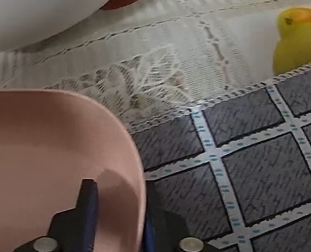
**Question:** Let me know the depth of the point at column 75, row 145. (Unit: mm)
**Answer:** 130mm.

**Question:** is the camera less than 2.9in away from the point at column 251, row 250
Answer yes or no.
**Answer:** No.

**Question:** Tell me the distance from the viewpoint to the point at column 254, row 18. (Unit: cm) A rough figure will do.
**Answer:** 16cm.

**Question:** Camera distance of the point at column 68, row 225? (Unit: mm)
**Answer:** 87mm.

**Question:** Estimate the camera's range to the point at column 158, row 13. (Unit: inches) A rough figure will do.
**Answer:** 7in.

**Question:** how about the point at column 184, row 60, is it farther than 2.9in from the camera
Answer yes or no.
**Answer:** Yes.

